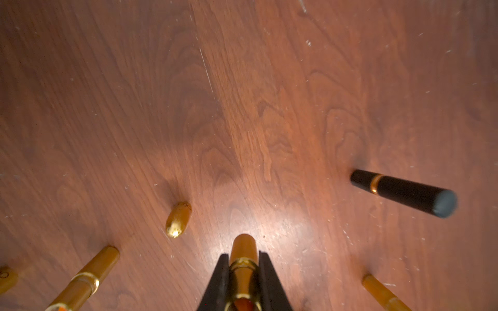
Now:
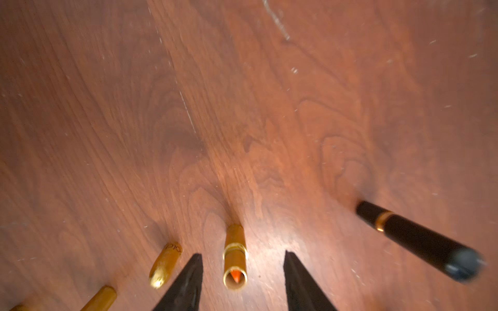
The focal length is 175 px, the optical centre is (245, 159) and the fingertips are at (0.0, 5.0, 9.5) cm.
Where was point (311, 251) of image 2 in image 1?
[311, 213]
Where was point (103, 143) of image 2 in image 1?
[114, 93]
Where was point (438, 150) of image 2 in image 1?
[417, 129]
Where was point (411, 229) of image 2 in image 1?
[401, 185]
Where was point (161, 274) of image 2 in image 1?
[178, 224]
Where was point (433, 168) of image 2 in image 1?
[412, 144]
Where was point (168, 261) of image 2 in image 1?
[183, 214]
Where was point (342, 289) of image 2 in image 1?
[334, 248]
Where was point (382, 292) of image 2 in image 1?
[366, 251]
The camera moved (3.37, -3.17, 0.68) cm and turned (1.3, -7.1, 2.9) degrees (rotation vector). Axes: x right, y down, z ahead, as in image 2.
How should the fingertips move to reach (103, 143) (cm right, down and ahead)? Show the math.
In image 1: (114, 93)
Lens distortion: small
Without the rotation = (114, 93) rotated by (-1.3, 7.1, -2.9) degrees = (143, 108)
Shift in x = 143 − 103 = 40 px
Pixels from centre = 143 − 245 = -102 px
Depth = (focal length × move right − pixels from centre × move ahead) ÷ shift = (175 × 3.37 − (-102) × 0.68) ÷ 40 = (589.75 − (-69.36)) ÷ 40 = 659.11 ÷ 40 = 16.5 cm
Right of the camera = (x − centre x) × depth ÷ focal length = (103 − 245) × 16.5 ÷ 175 = -13.4 cm
Down from the camera = (y − centre y) × depth ÷ focal length = (143 − 159) × 16.5 ÷ 175 = -1.5 cm
Offset = (right, down, depth) − fingertips = (-13.4, -1.5, 16.5) − (0.0, 5.0, 9.5) = (-13.4, -6.5, 7.0) cm
If I closed now, would that point be between the fingertips? no
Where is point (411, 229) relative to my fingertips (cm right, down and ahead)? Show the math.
In image 1: (401, 185)
Lens distortion: small
Without the rotation = (401, 185) rotated by (-1.3, 7.1, -2.9) degrees = (447, 183)
Shift in y = 183 − 229 = -46 px
Pixels from centre = 183 − 159 = 24 px
Depth = (focal length × move down − pixels from centre × move ahead) ÷ shift = (175 × (-3.17) − 24 × 0.68) ÷ (-46) = (-554.75 − 16.32) ÷ (-46) = -571.07 ÷ (-46) = 12.4 cm
Right of the camera ≈ 11.8 cm
Down from the camera ≈ 4.6 cm
Offset = (right, down, depth) − fingertips = (11.8, 4.6, 12.4) − (0.0, 5.0, 9.5) = (11.8, -0.4, 2.9) cm
If I closed now, would that point be between the fingertips? no
